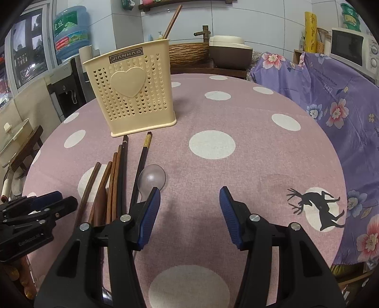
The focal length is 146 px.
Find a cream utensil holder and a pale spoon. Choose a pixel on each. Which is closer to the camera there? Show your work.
Cream utensil holder: pixel (132, 94), depth ≈ 21.1 cm
Pale spoon: pixel (152, 177), depth ≈ 17.0 cm
Compare the depths: 17.0 < 21.1
Answer: pale spoon
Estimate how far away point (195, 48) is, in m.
0.66
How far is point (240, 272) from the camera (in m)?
0.09
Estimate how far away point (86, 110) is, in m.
0.40
